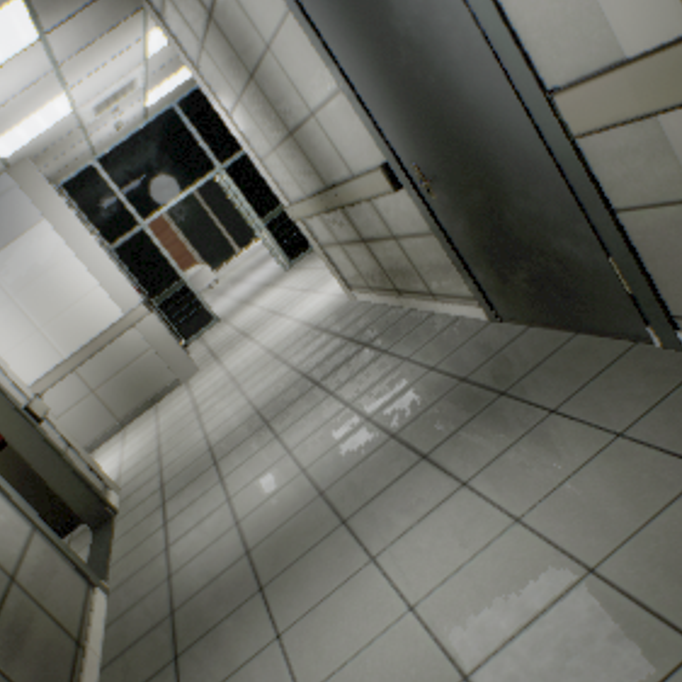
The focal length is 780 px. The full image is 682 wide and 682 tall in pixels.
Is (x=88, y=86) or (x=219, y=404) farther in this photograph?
(x=88, y=86)

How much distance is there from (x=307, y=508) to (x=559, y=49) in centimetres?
252

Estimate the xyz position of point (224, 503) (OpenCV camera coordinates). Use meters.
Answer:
(-0.75, 1.08, 5.02)

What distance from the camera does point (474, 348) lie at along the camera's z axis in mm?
4608

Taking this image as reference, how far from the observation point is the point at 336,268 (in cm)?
788

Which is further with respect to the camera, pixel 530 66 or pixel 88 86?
pixel 88 86

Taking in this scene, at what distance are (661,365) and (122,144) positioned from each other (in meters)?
11.7

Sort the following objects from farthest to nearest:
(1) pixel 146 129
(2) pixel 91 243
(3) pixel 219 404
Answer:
(1) pixel 146 129, (2) pixel 91 243, (3) pixel 219 404

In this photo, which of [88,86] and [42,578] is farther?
[88,86]

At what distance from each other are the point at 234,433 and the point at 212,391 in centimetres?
224

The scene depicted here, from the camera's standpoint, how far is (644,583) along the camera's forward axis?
6.87 feet

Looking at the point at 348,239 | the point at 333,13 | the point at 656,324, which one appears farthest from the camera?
the point at 348,239

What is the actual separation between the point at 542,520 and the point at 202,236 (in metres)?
24.9

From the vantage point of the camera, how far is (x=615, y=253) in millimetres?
3052

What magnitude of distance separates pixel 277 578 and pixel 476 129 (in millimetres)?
2211

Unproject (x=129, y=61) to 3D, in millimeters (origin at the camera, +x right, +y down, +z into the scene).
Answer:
(-2304, -3016, 9022)

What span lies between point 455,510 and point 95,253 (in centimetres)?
799

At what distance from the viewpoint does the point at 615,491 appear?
255 centimetres

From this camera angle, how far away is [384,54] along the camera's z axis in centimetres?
376

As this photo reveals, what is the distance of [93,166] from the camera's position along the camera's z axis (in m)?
13.1

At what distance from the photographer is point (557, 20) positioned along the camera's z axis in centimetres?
254

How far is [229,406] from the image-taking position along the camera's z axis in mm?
7443

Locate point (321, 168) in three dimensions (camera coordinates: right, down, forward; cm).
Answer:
(-13, -127, 602)
